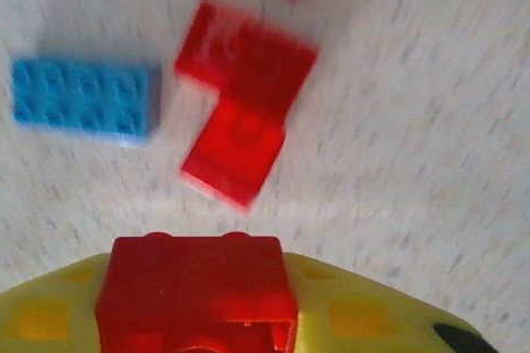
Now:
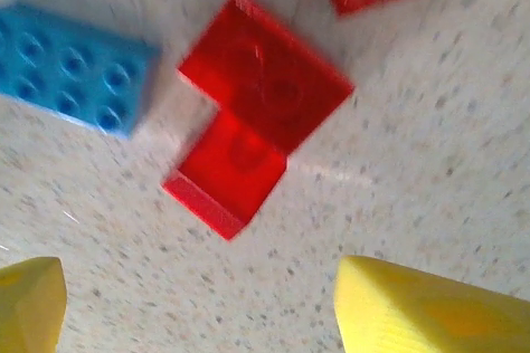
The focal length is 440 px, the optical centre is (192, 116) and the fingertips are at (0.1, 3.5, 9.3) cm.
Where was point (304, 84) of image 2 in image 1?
[280, 60]
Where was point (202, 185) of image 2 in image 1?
[215, 167]
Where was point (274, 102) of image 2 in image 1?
[259, 80]
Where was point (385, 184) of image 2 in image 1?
[381, 141]
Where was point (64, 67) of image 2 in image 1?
[81, 91]
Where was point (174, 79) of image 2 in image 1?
[175, 89]
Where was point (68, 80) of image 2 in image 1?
[87, 102]
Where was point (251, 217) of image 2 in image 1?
[261, 185]
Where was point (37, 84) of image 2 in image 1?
[62, 110]
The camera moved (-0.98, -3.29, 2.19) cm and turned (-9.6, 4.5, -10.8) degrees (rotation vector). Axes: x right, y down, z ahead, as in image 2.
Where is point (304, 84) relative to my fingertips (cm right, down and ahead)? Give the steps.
In image 1: (280, 60)
Lens distortion: small
With the camera's turn undone = (280, 60) rotated by (9.6, -4.5, 10.8) degrees = (263, -1)
Shift in y = -1 - 84 = -85 px
Pixels from centre = -1 - 116 = -117 px
Depth = (focal length · move down - pixels from centre · move ahead) / shift = (440 · (-3.29) - (-117) · 2.19) / (-85) = (-1447.6 - (-256.23)) / (-85) = -1191.37 / (-85) = 14.0 cm
Right of the camera = (x - centre x) · depth / focal length = (304 - 192) · 14.0 / 440 = 3.6 cm
Down from the camera = (y - centre y) · depth / focal length = (84 - 116) · 14.0 / 440 = -1.0 cm
From the fingertips = (right, down, depth) - fingertips = (3.6, -1.0, 14.0) - (0.1, 3.5, 9.3) = (3.5, -4.5, 4.7) cm
Between the fingers? no
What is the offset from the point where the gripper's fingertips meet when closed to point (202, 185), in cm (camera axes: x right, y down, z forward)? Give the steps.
In image 1: (215, 167)
Lens distortion: small
With the camera's turn undone = (215, 167) rotated by (9.6, -4.5, 10.8) degrees = (178, 94)
Shift in y = 94 - 185 = -91 px
Pixels from centre = 94 - 116 = -22 px
Depth = (focal length · move down - pixels from centre · move ahead) / shift = (440 · (-3.29) - (-22) · 2.19) / (-91) = (-1447.6 - (-48.18)) / (-91) = -1399.42 / (-91) = 15.4 cm
Right of the camera = (x - centre x) · depth / focal length = (202 - 192) · 15.4 / 440 = 0.3 cm
Down from the camera = (y - centre y) · depth / focal length = (185 - 116) · 15.4 / 440 = 2.4 cm
From the fingertips = (right, down, depth) - fingertips = (0.3, 2.4, 15.4) - (0.1, 3.5, 9.3) = (0.2, -1.1, 6.1) cm
Between the fingers? no
